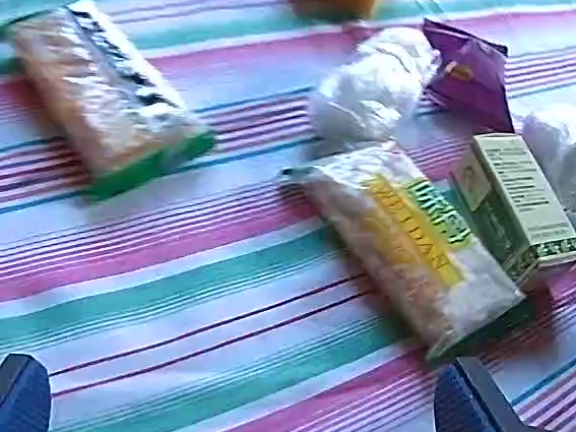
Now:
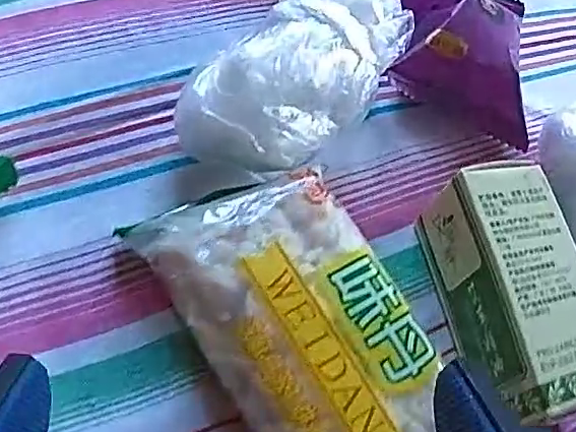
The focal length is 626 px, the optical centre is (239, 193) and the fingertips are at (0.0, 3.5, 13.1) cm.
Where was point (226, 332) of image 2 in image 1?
[356, 219]
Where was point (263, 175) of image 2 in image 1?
[362, 143]
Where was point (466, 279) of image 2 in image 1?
[482, 200]
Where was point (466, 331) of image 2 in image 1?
[486, 231]
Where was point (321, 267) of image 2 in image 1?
[404, 184]
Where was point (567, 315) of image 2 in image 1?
[544, 212]
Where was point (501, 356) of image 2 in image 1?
[508, 237]
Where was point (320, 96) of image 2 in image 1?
[392, 98]
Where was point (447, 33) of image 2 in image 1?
[460, 65]
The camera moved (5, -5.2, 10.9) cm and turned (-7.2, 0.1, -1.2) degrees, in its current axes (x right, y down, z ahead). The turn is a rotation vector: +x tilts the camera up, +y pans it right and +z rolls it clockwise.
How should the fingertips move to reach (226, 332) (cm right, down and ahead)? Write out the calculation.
Same point in image 1: (356, 219)
Lens distortion: small
With the camera's turn undone = (356, 219) rotated by (7.2, -0.1, 1.2) degrees = (355, 143)
Parallax in y = 143 - 332 = -189 px
Pixels from centre = 143 - 193 = -50 px
Depth = (focal length * move down - pixels from centre * move ahead) / parallax = (626 * (-5.2) - (-50) * 10.9) / (-189) = (-3255.2 - (-545)) / (-189) = -2710.2 / (-189) = 14.3 cm
Right of the camera = (x - centre x) * depth / focal length = (226 - 239) * 14.3 / 626 = -0.3 cm
Down from the camera = (y - centre y) * depth / focal length = (332 - 193) * 14.3 / 626 = 3.2 cm
From the fingertips = (right, down, depth) - fingertips = (-0.3, 3.2, 14.3) - (0.0, 3.5, 13.1) = (-0.3, -0.3, 1.2) cm
Between the fingers? maybe
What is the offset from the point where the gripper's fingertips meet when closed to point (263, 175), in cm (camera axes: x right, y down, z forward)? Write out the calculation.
Same point in image 1: (362, 143)
Lens distortion: small
With the camera's turn undone = (362, 143) rotated by (7.2, -0.1, 1.2) degrees = (365, 65)
Parallax in y = 65 - 175 = -110 px
Pixels from centre = 65 - 193 = -128 px
Depth = (focal length * move down - pixels from centre * move ahead) / parallax = (626 * (-5.2) - (-128) * 10.9) / (-110) = (-3255.2 - (-1395.2)) / (-110) = -1860 / (-110) = 16.9 cm
Right of the camera = (x - centre x) * depth / focal length = (263 - 239) * 16.9 / 626 = 0.6 cm
Down from the camera = (y - centre y) * depth / focal length = (175 - 193) * 16.9 / 626 = -0.5 cm
From the fingertips = (right, down, depth) - fingertips = (0.6, -0.5, 16.9) - (0.0, 3.5, 13.1) = (0.6, -4.0, 3.8) cm
Between the fingers? no
